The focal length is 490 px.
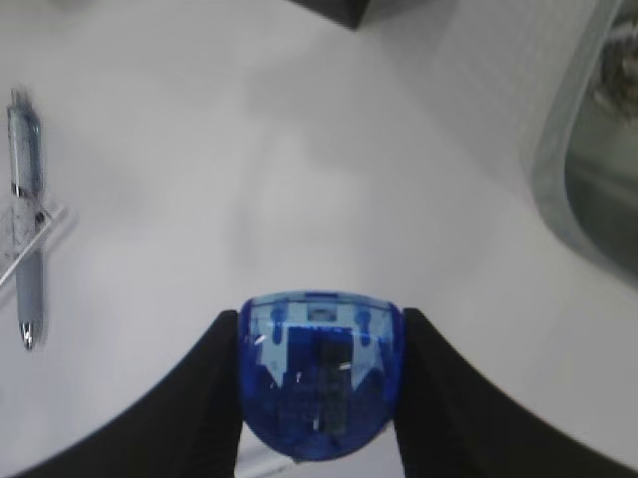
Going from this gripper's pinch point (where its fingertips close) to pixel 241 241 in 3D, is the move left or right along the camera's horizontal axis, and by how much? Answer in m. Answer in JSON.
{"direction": "left", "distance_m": 0.043}

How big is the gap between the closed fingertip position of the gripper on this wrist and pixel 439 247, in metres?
0.147

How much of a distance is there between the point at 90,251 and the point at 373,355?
9.42 inches

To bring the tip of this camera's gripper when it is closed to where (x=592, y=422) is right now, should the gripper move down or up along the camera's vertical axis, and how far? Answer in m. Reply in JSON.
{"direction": "down", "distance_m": 0.073}

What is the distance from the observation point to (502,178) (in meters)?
0.249

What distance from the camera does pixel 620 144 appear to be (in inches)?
9.35

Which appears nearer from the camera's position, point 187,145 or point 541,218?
point 541,218

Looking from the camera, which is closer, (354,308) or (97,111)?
(354,308)

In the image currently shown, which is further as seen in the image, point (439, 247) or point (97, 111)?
point (97, 111)

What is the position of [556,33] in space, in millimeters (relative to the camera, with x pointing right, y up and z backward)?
(117, 92, -244)

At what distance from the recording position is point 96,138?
29.0 cm

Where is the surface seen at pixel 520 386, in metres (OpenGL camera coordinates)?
(0.100, -0.083, -0.246)

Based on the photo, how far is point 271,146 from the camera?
27.1 centimetres

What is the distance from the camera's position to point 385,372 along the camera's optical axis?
101 mm

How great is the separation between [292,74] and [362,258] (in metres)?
0.108

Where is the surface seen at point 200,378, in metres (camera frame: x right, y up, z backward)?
(-0.021, -0.028, -0.086)

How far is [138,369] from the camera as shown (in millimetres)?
282

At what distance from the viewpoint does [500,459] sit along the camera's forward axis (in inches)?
2.45

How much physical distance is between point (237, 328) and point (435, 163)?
177 millimetres

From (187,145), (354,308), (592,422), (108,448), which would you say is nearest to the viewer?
(108,448)

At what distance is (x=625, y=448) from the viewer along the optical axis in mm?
236

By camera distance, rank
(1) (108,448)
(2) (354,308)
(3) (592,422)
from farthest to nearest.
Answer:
1. (3) (592,422)
2. (2) (354,308)
3. (1) (108,448)

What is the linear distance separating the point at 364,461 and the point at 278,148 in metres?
0.173

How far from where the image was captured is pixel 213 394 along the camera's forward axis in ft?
0.274

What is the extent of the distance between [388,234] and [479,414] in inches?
7.34

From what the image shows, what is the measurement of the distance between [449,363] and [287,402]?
1.36 inches

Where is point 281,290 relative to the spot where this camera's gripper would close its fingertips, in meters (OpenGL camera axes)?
(-0.021, -0.013, -0.149)
